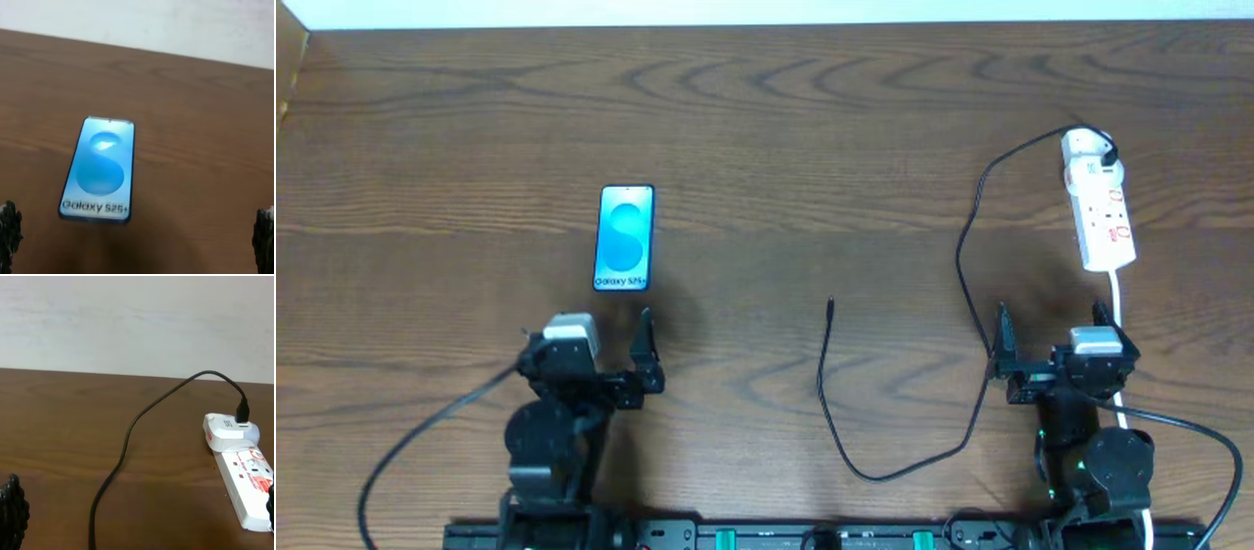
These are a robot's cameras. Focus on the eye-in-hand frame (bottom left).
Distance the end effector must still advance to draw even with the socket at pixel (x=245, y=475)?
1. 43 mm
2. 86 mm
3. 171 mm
3
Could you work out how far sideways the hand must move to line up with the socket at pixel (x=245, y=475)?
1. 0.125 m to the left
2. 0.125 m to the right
2
